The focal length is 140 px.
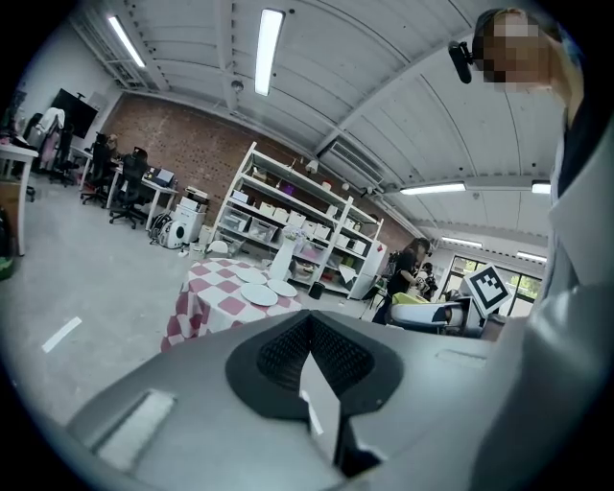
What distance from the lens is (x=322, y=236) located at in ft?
8.487

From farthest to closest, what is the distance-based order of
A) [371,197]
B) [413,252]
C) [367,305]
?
[371,197]
[367,305]
[413,252]

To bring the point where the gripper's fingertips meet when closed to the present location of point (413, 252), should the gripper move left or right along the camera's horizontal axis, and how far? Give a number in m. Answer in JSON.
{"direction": "right", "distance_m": 1.344}

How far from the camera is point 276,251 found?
2.425 metres

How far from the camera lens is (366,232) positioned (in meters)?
3.535

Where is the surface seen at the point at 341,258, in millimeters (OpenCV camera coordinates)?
(617, 304, 2786)

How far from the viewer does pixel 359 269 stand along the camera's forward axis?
3.117m

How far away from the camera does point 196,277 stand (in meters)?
0.427

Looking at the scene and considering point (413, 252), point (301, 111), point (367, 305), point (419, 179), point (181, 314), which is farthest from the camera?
point (367, 305)

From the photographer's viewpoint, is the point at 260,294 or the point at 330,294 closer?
the point at 260,294

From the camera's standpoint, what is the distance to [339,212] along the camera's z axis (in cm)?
319.5

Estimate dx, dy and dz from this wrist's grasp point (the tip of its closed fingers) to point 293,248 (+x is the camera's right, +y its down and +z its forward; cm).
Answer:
(-9.6, -2.2, 65.8)

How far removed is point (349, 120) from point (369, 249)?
8.101 ft

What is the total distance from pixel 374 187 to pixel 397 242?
2232mm

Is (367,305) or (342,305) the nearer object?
(342,305)

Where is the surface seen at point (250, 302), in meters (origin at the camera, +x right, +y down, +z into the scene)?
(-0.202, 0.206, 0.459)

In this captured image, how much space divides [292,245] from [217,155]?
9.320ft

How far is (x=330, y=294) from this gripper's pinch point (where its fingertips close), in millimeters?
3081

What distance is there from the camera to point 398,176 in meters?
2.638

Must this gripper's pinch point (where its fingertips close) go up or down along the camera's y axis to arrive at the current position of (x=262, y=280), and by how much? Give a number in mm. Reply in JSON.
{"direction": "down", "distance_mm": 124}

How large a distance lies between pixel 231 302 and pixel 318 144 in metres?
3.282

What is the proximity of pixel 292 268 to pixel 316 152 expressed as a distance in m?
2.441

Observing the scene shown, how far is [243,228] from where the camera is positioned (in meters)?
2.091

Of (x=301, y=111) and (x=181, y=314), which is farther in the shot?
(x=301, y=111)

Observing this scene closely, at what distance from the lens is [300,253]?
8.164ft

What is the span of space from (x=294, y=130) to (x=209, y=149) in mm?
1730

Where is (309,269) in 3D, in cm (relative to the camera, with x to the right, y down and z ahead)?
(-0.2, 45.9, 242.4)
